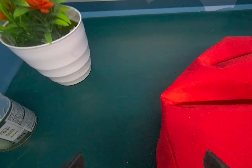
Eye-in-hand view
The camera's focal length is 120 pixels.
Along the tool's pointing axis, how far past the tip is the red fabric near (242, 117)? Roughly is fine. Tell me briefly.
82 mm or so.
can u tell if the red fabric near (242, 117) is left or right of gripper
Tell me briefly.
Should be right.
